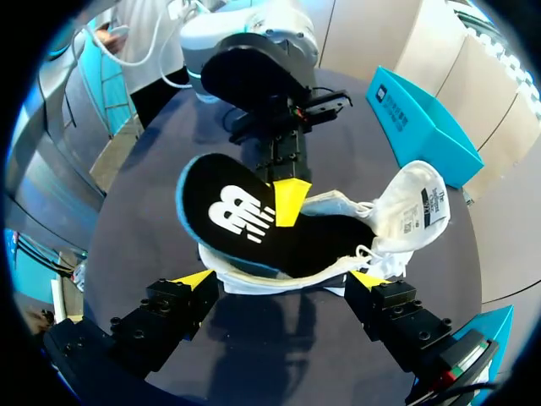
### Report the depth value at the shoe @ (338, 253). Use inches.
Approx. 6.2 inches.

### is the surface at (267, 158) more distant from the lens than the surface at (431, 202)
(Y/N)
Y.

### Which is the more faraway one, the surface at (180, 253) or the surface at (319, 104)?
The surface at (180, 253).

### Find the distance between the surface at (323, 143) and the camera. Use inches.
Approx. 13.6 inches.

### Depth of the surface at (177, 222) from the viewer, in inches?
Approx. 9.3 inches.

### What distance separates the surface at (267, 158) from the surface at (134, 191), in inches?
Approx. 11.1 inches.

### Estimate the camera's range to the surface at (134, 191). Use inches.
Approx. 9.8 inches.

